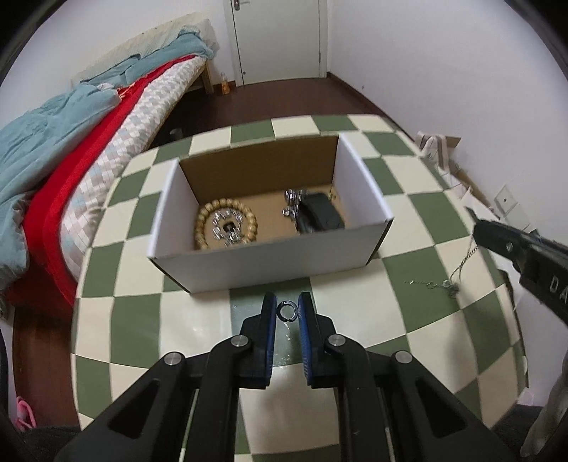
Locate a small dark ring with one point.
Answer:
[286,311]

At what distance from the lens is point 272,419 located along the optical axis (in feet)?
0.432

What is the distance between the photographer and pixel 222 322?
17.9 cm

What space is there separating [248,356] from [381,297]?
5.94 inches

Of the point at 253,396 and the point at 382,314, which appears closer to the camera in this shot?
the point at 253,396

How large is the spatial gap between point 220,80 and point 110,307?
7.418 ft

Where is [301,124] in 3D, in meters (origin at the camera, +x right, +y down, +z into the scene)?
(0.028, -0.210, 0.354)

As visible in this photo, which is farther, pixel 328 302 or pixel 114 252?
pixel 114 252

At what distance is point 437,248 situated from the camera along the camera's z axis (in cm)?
20.7

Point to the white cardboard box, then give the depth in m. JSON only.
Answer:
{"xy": [270, 261], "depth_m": 0.163}

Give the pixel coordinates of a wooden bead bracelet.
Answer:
[224, 225]

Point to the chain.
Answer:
(462, 265)

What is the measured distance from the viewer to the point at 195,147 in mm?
336

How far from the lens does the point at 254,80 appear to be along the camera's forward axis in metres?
1.746

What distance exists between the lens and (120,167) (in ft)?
1.243

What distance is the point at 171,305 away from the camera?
189mm

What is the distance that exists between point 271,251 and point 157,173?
28.5 centimetres

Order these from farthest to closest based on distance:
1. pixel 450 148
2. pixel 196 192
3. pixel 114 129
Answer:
pixel 450 148 → pixel 114 129 → pixel 196 192

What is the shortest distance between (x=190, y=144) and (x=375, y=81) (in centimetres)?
143.2

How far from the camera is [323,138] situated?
209 mm

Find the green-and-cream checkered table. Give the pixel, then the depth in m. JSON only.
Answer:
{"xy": [408, 320], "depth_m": 0.169}

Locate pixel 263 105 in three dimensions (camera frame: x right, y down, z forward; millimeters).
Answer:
(-165, -1021, 1409)

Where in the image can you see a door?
(277, 39)
